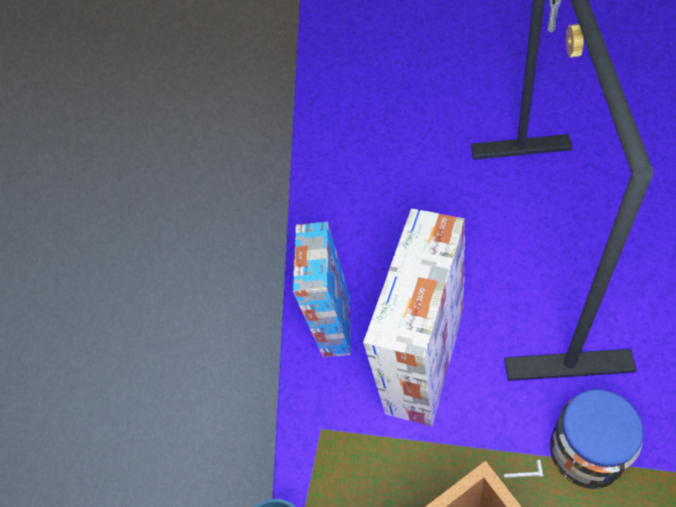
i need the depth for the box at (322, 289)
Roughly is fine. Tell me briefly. It's about 26 inches away.
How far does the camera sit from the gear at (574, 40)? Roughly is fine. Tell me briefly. Its depth is about 22 inches.
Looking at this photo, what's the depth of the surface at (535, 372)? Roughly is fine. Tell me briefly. 29 inches from the camera.
